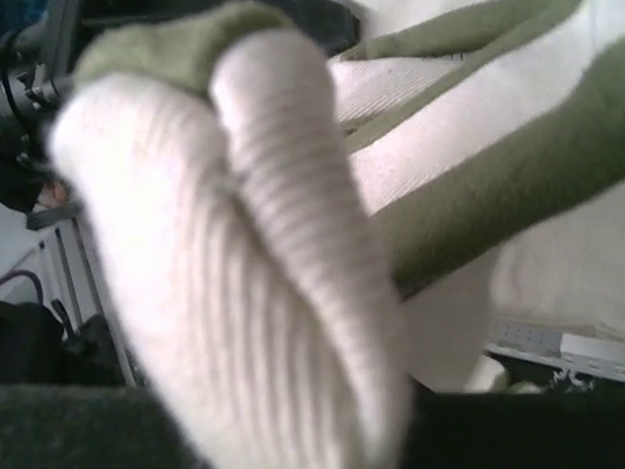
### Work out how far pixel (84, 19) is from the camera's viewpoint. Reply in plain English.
Looks like 15.4 centimetres.

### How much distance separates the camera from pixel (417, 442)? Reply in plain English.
About 3.2 centimetres from the camera.

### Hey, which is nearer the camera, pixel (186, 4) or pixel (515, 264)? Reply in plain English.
Pixel (186, 4) is closest.

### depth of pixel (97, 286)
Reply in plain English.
Looks like 65.3 centimetres.

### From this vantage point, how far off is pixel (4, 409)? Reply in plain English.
3.3 centimetres from the camera.

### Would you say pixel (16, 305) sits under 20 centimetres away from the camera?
No

